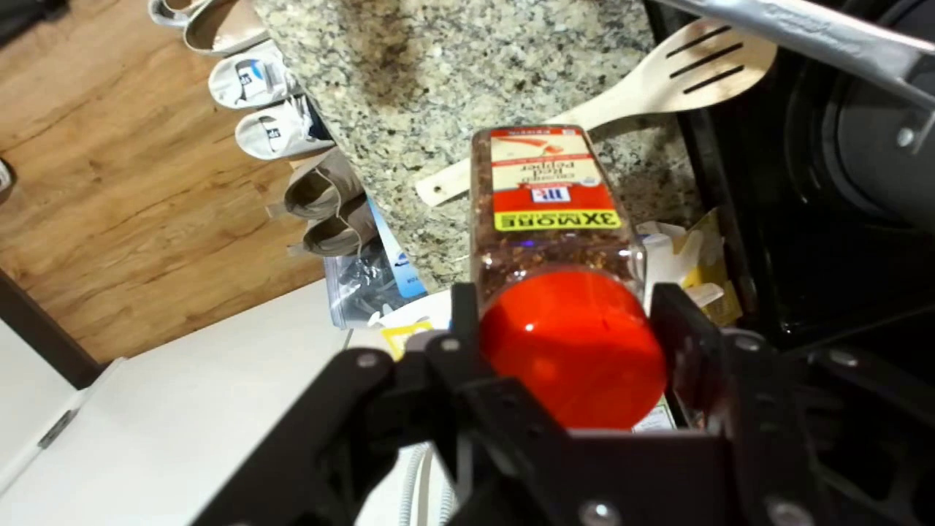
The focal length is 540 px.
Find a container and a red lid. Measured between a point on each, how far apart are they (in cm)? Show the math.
Container: pixel (556, 249), depth ≈ 16.8 cm
Red lid: pixel (566, 334), depth ≈ 14.3 cm
Difference across the image ≈ 2.4 cm
Depth difference = 16.8 - 14.3 = 2.5 cm
Straight-line distance = √(difference across the image² + depth difference²) = √(2.4² + 2.5²) = 3.5 cm
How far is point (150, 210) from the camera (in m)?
1.481
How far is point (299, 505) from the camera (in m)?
0.079
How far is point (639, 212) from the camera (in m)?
0.504
